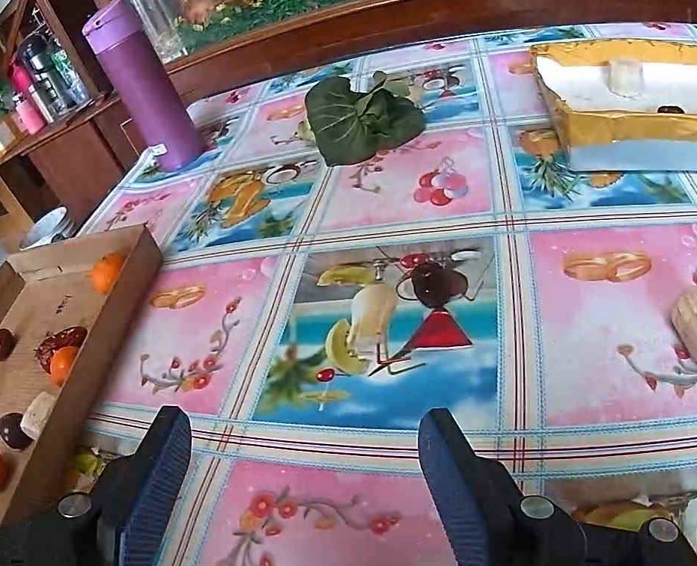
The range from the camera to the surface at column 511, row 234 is 0.268 meters.
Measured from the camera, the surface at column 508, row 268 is 0.250 meters away.
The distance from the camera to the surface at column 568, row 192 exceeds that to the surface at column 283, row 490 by 0.087 meters.
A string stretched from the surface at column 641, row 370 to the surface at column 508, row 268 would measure 0.097 meters.
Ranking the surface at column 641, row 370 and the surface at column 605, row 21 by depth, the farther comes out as the surface at column 605, row 21.
